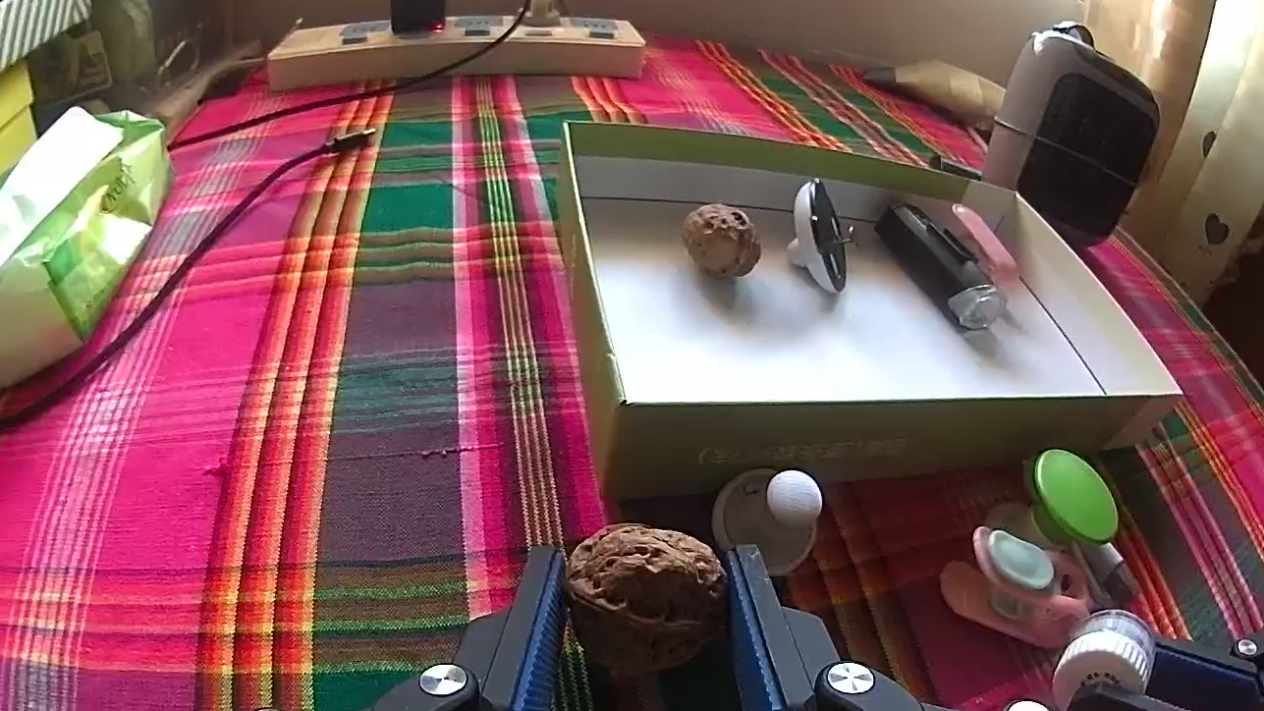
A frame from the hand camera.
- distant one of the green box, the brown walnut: the green box
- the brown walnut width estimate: 30 mm
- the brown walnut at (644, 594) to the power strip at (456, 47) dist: 355 mm
